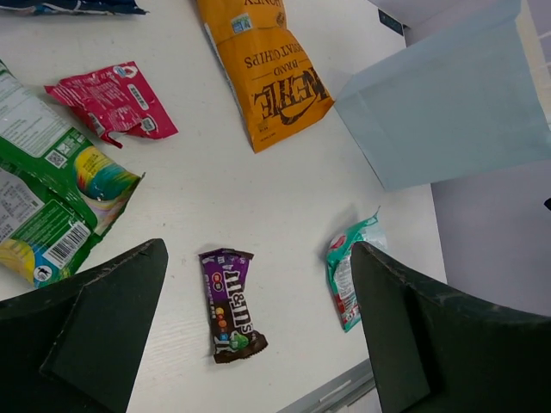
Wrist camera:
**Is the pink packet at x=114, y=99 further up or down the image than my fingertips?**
The pink packet at x=114, y=99 is further up in the image.

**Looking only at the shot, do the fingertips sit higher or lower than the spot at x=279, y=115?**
The fingertips are lower in the shot.

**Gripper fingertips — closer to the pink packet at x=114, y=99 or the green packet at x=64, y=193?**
The green packet sits closer.

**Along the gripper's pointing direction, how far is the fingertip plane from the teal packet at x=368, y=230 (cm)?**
Something like 22.8 centimeters.

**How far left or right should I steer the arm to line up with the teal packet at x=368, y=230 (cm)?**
Close to 15.8 centimeters to the right.

